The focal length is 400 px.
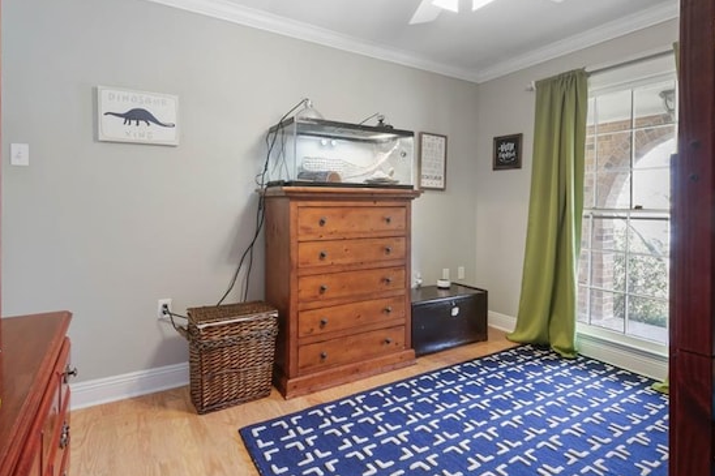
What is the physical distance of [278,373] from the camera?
2.38m

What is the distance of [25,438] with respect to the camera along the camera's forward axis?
2.46ft

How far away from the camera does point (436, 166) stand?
3.38 m

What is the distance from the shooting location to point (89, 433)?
74.9 inches

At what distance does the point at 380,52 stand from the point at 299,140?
3.58 ft

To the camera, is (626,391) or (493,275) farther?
(493,275)

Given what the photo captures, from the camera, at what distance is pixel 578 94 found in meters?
2.66

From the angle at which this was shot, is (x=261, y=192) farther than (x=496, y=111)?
No

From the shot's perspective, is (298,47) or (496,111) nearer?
(298,47)

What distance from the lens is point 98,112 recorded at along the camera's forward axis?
83.6 inches

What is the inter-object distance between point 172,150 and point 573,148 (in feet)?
8.51

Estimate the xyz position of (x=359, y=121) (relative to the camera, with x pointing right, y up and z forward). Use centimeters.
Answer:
(2, 88, 297)

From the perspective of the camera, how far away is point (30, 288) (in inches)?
80.6

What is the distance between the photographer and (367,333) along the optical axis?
249 cm

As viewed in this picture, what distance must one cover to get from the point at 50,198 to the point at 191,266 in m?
0.76

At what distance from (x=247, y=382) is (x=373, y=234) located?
3.58 feet

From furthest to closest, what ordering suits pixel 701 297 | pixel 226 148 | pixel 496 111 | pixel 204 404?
pixel 496 111 → pixel 226 148 → pixel 204 404 → pixel 701 297

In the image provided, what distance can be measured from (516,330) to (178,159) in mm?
2688

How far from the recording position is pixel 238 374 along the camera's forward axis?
7.04 feet

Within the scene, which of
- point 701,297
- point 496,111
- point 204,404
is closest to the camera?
point 701,297

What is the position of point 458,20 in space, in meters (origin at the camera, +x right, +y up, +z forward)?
(0.67, 1.43, 2.54)

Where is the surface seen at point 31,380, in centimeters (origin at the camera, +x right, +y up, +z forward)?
(-67, -29, 86)

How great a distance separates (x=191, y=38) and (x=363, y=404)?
7.50 feet
